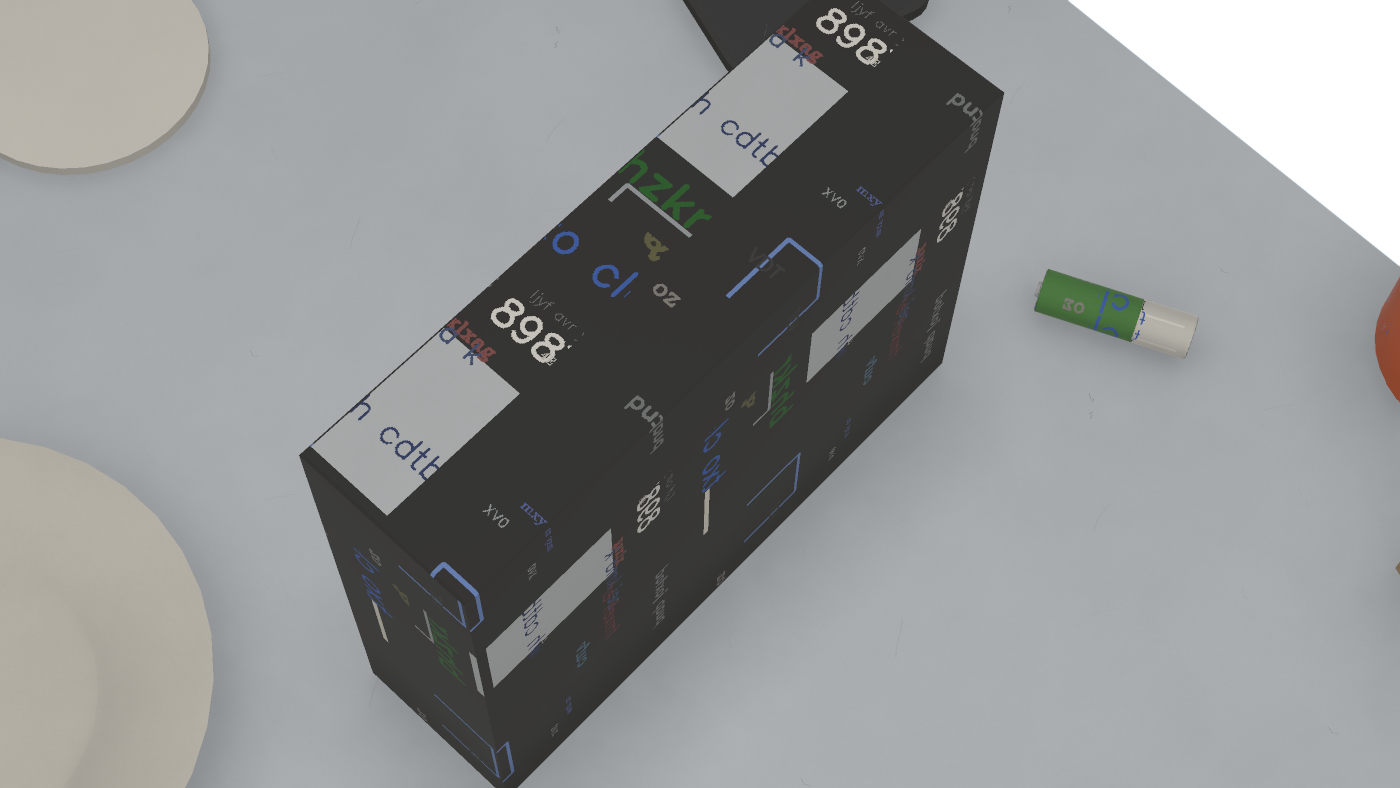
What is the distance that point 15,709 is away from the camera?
0.674 metres

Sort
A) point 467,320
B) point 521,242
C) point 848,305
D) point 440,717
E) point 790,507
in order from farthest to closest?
point 521,242 → point 790,507 → point 440,717 → point 848,305 → point 467,320

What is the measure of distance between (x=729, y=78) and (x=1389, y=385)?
0.257 metres

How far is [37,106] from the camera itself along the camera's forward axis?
76.7cm

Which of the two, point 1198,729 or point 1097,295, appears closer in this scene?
point 1198,729

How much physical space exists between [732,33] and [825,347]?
0.194 meters

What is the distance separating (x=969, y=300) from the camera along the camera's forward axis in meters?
0.743

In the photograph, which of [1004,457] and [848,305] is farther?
[1004,457]

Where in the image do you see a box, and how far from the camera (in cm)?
(657, 382), 55.6 cm

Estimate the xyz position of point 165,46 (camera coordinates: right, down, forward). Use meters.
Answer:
(-0.181, -0.118, 0.779)

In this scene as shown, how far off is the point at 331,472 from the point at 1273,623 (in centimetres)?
30.5

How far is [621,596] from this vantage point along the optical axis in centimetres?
62.3

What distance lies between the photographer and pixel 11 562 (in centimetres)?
69.3

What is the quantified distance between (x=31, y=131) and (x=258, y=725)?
0.733 feet

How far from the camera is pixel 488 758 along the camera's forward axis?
2.111 ft

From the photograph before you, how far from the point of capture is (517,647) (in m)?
0.581

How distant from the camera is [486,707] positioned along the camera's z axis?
1.951 ft

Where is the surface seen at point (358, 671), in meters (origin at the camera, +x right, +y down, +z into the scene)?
(-0.102, 0.082, 0.684)
